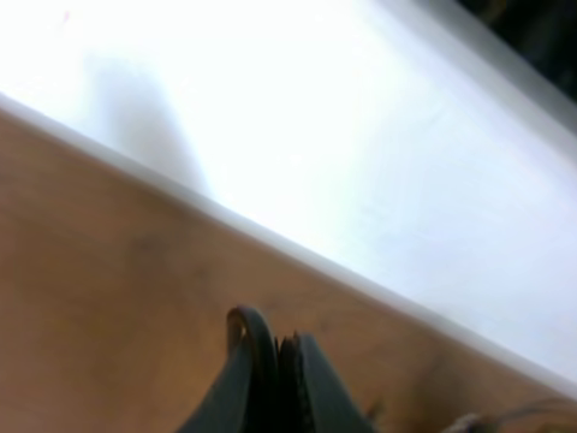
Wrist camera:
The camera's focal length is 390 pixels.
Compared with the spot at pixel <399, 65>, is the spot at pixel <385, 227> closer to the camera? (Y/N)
N.
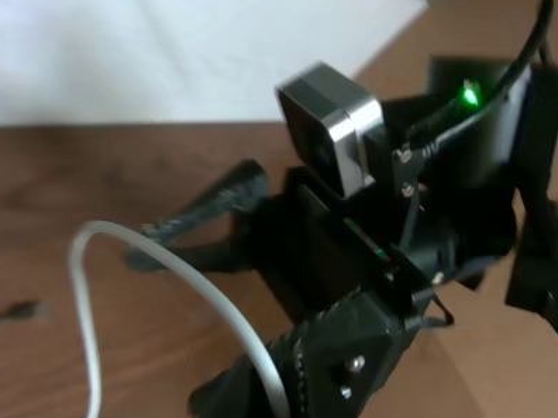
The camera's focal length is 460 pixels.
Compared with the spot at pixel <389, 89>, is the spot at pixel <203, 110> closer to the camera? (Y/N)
Y.
